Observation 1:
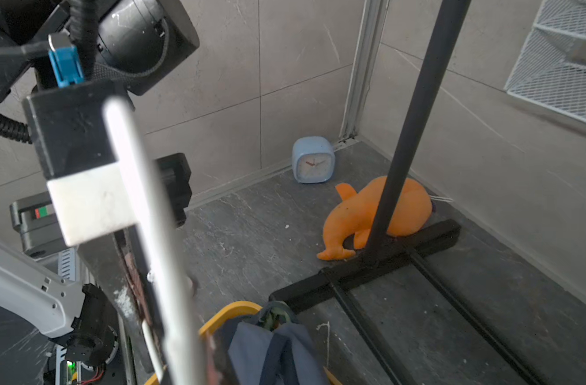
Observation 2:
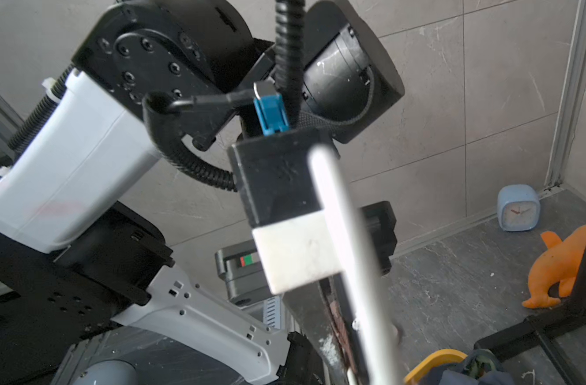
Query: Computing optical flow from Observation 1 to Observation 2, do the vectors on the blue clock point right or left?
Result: Right.
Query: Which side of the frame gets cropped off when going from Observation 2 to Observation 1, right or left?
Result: Left.
